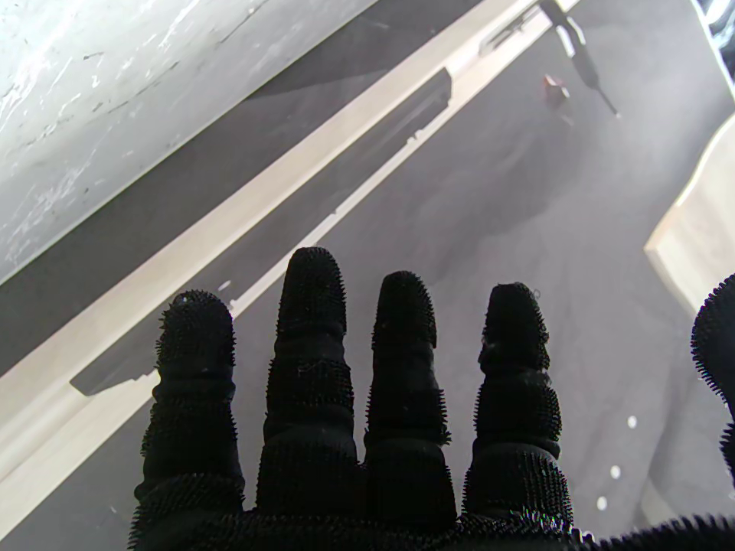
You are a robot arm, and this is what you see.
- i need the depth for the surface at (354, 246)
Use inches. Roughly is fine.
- That's 20 in.
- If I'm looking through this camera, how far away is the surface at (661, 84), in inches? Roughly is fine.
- Around 31 in.
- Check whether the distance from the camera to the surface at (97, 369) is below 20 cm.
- Nope
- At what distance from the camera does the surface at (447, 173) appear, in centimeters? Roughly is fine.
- The camera is 58 cm from the surface at (447, 173).
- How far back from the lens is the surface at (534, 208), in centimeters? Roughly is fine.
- About 64 cm.
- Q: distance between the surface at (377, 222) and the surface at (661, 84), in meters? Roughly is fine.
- Roughly 0.70 m in a straight line.
